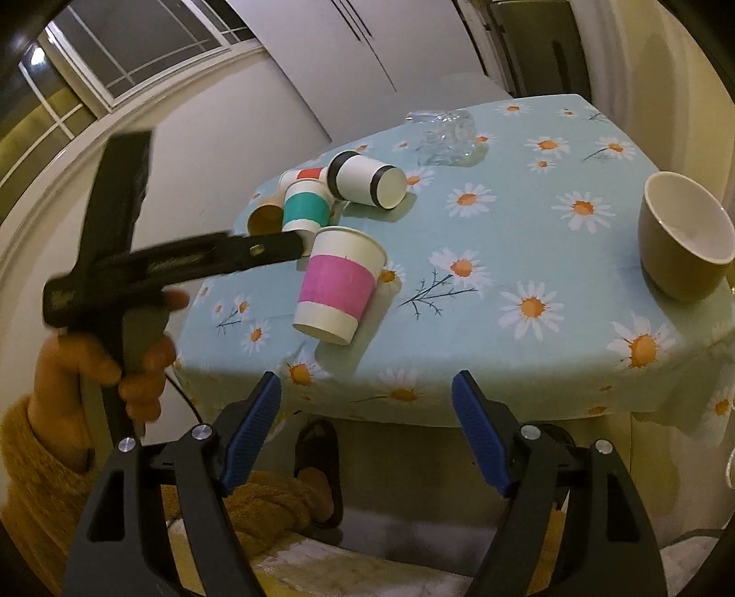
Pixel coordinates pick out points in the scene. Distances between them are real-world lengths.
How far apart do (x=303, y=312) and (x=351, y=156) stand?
0.230 m

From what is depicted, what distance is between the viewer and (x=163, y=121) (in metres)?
0.632

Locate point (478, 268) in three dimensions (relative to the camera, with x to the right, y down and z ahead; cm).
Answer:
(10.1, -3.2, 23.4)

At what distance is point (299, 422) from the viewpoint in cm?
74.0

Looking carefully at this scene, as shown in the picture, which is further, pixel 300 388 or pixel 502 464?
pixel 300 388

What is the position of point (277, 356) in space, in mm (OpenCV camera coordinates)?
(-94, 57, 295)

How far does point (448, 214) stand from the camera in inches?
11.35

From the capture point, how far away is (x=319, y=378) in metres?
0.258

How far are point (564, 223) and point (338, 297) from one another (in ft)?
0.738

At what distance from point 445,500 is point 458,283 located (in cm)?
48.2

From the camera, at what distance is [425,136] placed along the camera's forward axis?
32.4 centimetres

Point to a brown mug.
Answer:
(685,241)

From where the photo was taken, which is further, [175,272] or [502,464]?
[175,272]

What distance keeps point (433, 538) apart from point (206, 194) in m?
1.198

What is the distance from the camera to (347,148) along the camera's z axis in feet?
1.735

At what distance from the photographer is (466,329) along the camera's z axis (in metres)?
0.211

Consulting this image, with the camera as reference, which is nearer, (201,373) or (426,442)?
(201,373)

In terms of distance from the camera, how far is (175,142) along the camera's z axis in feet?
2.280
